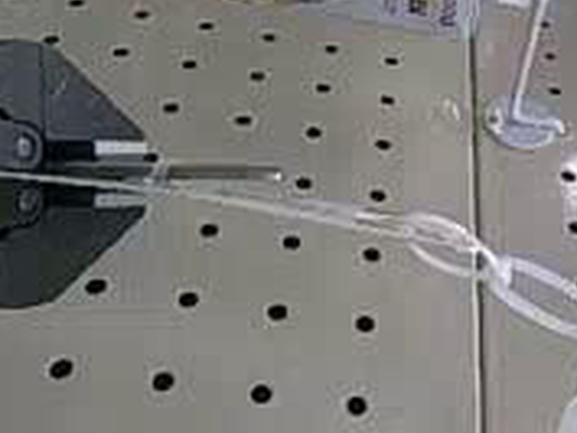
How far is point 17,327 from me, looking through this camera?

Estimated at 23.2 cm.

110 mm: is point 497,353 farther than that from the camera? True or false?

true

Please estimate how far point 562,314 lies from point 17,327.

My estimate is 17.7 cm.

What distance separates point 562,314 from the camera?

The camera is 24.5 cm from point 562,314.

